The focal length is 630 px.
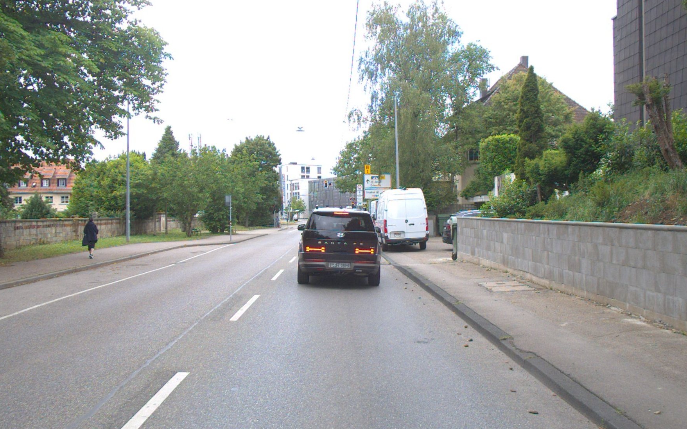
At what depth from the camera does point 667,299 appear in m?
7.90

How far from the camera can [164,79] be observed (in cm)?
2709

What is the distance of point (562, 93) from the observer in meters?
42.7

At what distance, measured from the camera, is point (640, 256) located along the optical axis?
337 inches

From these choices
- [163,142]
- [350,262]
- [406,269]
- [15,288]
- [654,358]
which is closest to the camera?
[654,358]

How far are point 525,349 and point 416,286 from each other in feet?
24.6

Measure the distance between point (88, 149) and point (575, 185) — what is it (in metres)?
20.9

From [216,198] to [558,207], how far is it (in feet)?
141

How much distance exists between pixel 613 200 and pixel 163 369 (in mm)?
9806

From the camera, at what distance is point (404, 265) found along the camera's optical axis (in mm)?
19721

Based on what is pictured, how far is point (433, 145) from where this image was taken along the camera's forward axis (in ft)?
140

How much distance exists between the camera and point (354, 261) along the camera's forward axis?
13436mm

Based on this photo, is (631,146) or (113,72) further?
(113,72)

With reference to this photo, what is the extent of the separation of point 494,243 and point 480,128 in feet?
103

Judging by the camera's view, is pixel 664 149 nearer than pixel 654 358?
No

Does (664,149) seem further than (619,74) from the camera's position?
No

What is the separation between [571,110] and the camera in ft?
143

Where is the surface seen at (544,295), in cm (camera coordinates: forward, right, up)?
(1085, 347, -134)

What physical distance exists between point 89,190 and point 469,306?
4690 cm

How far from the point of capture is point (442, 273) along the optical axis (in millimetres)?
15567

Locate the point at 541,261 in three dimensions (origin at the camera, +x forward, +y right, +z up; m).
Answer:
(12.56, 3.96, -0.89)

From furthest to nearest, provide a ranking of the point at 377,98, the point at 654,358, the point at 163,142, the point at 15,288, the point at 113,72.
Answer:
1. the point at 163,142
2. the point at 377,98
3. the point at 113,72
4. the point at 15,288
5. the point at 654,358

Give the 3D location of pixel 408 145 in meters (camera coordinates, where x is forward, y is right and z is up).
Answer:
(42.56, 4.42, 4.41)
